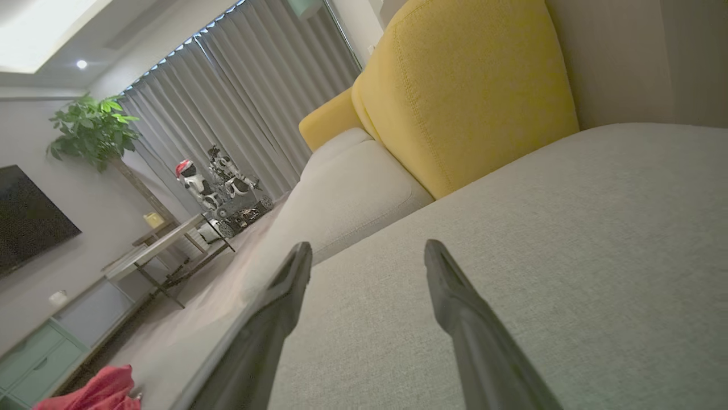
The garment located at (96, 389) sits 40 cm from the camera.
In camera coordinates, the plant located at (94, 128) has a depth of 259 cm.
Depth comparison of pixel (70, 153) and the low table located at (165, 244): the farther is pixel (70, 153).
Pixel (472, 171) appears at a camera distance of 57 cm.
The distance from the camera to pixel (292, 155) comes out to 372 cm.
